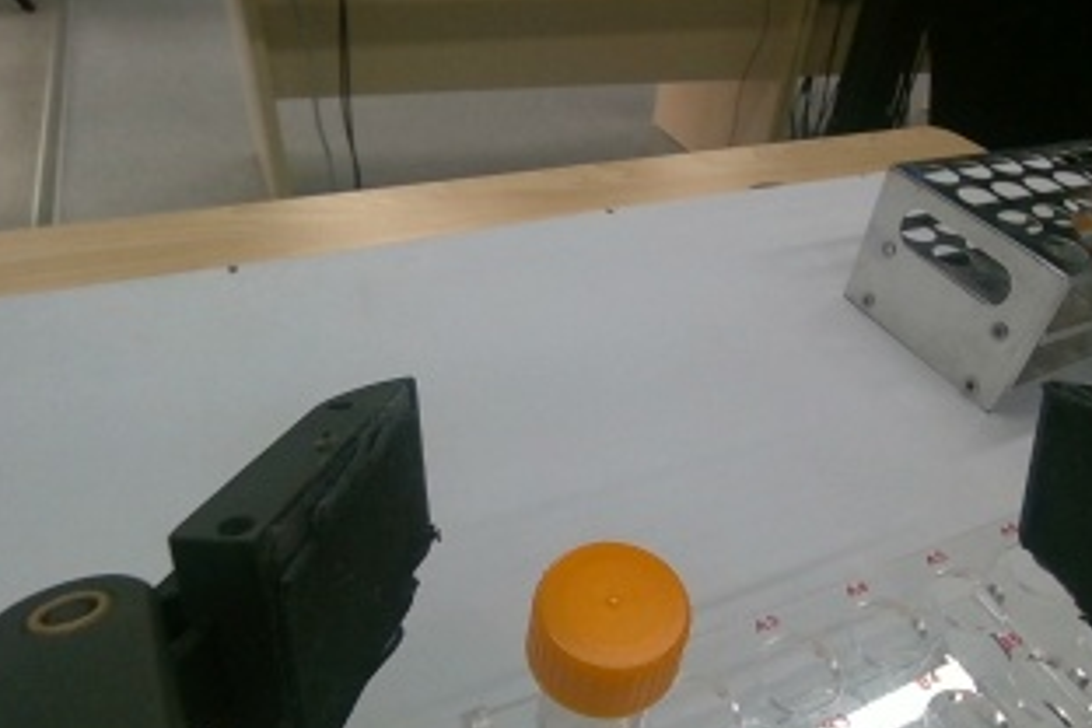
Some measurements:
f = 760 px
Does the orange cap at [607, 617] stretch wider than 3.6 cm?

No.

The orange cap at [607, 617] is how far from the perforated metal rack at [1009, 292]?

About 30 cm.

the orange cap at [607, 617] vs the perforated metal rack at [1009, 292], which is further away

The perforated metal rack.

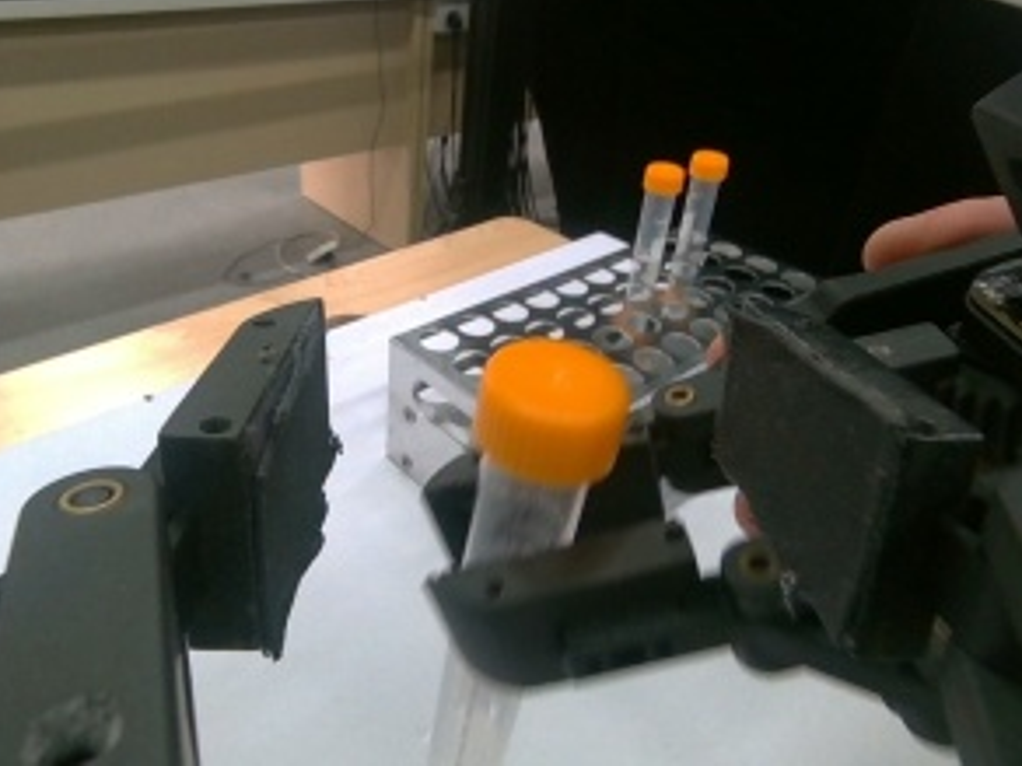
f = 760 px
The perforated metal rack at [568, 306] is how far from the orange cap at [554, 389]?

About 29 cm.

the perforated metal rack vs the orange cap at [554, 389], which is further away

The perforated metal rack.

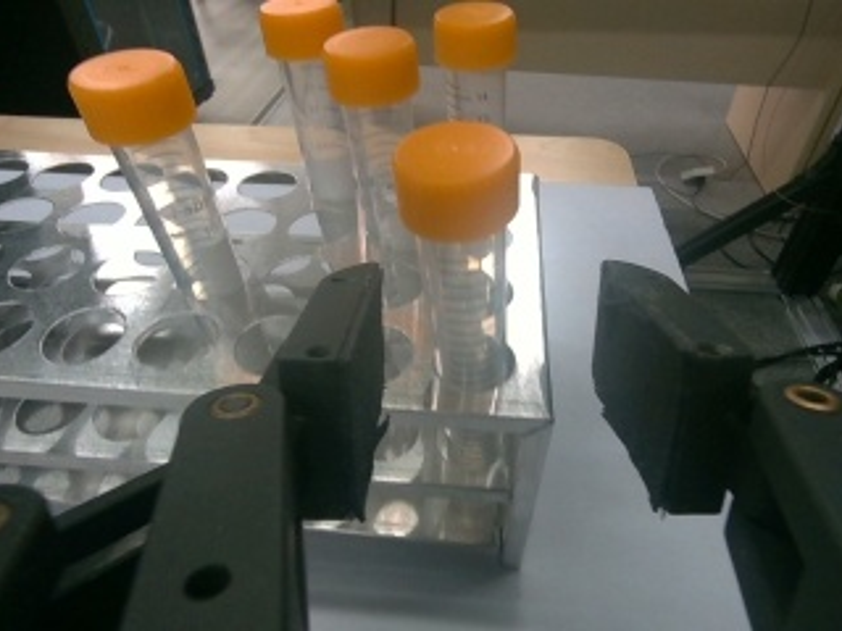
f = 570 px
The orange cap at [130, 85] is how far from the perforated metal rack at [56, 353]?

About 7 cm.

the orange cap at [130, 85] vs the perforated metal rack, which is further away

The perforated metal rack.

